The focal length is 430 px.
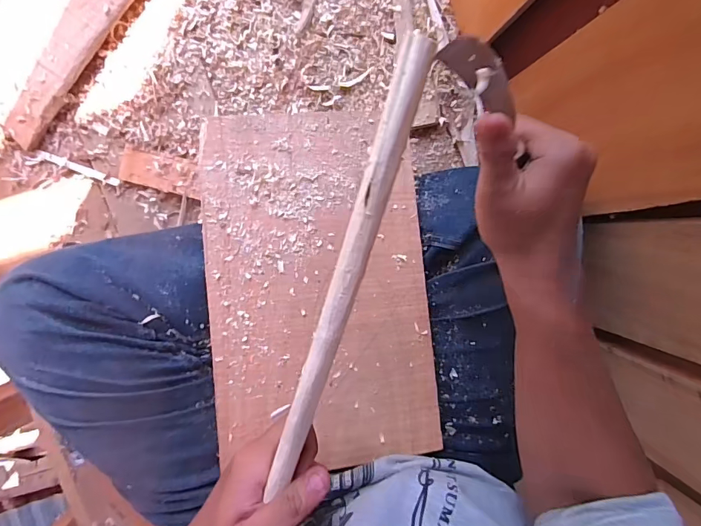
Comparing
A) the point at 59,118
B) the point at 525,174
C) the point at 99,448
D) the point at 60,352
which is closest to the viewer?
the point at 525,174

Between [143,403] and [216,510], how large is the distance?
15.1 cm

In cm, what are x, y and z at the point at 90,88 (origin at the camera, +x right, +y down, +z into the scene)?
(-32.8, -22.1, 53.9)

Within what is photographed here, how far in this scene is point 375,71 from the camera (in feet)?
1.831

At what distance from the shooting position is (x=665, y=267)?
0.373 m

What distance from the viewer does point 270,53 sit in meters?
0.555

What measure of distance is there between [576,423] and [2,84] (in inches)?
27.37

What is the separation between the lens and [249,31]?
55.1cm

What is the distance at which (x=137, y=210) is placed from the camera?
1.834ft

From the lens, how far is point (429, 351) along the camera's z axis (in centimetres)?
40.8

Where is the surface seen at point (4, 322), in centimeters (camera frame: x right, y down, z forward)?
(-26.9, 4.6, 33.1)

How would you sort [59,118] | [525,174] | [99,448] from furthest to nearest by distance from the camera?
1. [59,118]
2. [99,448]
3. [525,174]

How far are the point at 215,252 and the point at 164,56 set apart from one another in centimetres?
31.8

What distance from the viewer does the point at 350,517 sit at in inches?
11.67

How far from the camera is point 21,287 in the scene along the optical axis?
338 millimetres

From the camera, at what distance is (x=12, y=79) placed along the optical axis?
513 mm

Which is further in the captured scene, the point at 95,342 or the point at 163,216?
the point at 163,216

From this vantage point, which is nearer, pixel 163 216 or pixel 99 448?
pixel 99 448

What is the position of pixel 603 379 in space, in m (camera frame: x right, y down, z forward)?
(0.179, 0.082, 0.302)

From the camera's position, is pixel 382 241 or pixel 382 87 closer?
pixel 382 241

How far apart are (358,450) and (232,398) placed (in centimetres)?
12.4

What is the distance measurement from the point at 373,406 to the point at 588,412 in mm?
177

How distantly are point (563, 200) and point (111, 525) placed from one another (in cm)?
69.6
